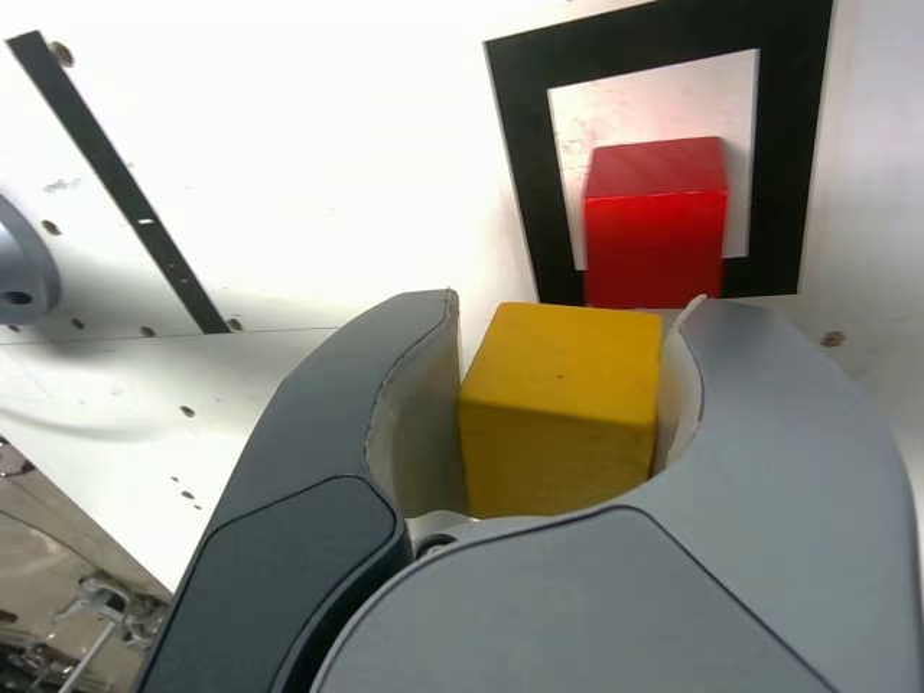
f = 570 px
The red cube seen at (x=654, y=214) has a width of 3.8 cm.
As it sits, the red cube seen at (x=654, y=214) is 4.1 cm tall.
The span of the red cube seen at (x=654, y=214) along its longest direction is 5.3 cm.
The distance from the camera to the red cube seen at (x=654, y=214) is 16.1 cm.
